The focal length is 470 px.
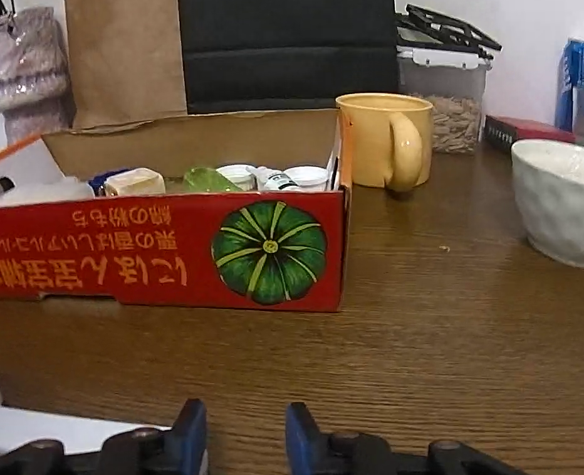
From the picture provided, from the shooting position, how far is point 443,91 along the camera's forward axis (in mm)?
513

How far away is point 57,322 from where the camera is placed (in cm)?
25.1

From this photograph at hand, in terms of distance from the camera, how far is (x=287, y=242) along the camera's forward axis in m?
0.233

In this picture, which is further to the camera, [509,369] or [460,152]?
[460,152]

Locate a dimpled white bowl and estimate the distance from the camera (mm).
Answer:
[577, 208], 264 mm

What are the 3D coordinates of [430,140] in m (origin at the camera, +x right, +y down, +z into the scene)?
(0.131, -0.094, 0.426)

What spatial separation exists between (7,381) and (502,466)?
0.233 m

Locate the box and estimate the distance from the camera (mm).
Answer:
(132, 258), 247 mm

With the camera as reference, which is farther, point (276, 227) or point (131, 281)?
point (131, 281)

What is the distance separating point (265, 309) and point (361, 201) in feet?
0.592

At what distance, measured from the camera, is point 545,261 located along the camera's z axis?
0.302m

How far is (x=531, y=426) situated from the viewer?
0.173m

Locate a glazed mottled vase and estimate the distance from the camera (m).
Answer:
(26, 64), 0.565 m

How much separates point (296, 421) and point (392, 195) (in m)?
0.325

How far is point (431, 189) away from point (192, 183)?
0.219m

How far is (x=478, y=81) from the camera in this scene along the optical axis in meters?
0.497

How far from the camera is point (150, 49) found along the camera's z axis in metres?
0.571

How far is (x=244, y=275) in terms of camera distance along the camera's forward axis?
0.800ft

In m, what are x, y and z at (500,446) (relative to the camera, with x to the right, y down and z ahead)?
(0.089, 0.082, 0.166)

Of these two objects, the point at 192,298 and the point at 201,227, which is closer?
the point at 201,227
